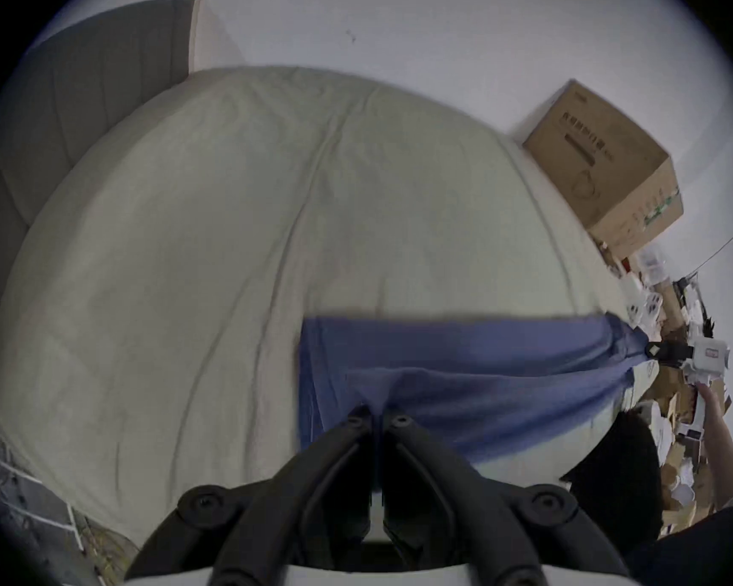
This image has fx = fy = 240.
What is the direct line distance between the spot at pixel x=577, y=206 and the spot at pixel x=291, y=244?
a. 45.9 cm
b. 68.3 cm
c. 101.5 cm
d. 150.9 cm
c. 101.5 cm

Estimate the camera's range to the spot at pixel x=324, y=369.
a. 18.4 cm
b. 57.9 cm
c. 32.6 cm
a. 18.4 cm

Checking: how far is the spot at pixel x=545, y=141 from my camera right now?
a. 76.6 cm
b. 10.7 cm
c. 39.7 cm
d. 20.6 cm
a. 76.6 cm

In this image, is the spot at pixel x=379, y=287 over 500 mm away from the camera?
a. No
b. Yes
a. No

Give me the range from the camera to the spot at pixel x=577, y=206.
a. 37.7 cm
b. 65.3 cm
b. 65.3 cm

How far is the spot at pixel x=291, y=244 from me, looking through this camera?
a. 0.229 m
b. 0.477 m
a. 0.229 m

